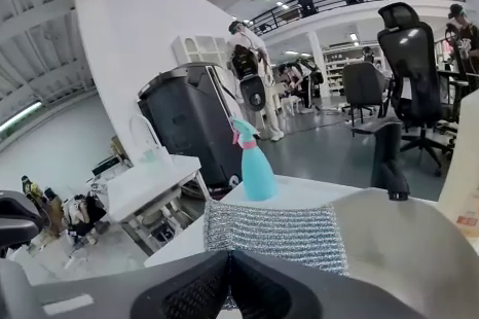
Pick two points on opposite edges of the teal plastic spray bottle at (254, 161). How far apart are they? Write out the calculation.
Real span: about 19.4 cm
Endpoints: (245, 121), (263, 200)
Span in the image = sqrt((263 - 245)^2 + (200 - 121)^2) = 81 px
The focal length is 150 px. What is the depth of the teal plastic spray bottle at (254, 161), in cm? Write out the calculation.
Depth = focal length * real span / span in the image = 150 * 19.4 / 81 = 35.9 cm
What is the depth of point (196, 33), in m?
2.027
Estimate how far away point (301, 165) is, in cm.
142.2
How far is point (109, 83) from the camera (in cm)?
96.6
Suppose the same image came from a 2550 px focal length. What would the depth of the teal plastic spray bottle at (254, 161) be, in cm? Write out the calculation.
Depth = focal length * real span / span in the image = 2550 * 19.4 / 81 = 610.7 cm
